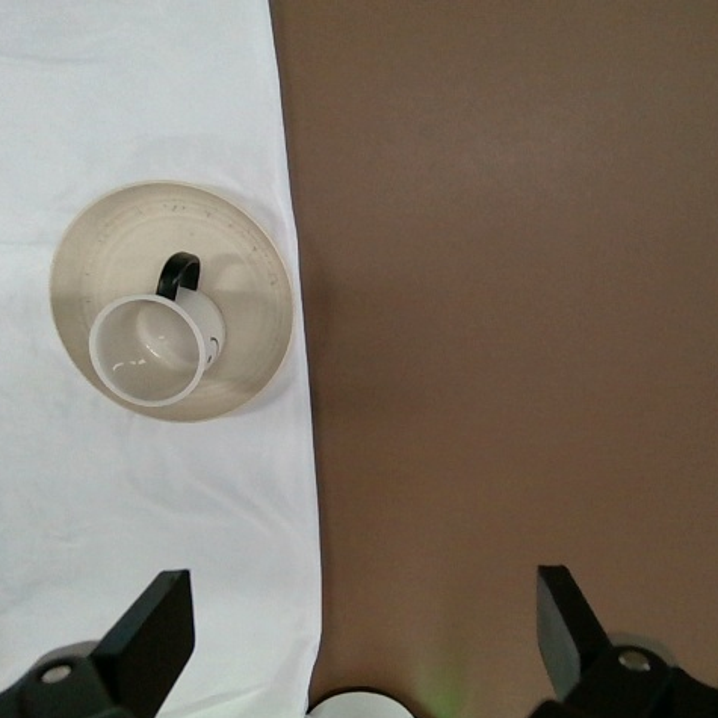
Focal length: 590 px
In gripper coordinates, the offset from the fingertips to the plate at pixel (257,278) is 0.124 m left, 0.095 m up and 0.406 m forward.
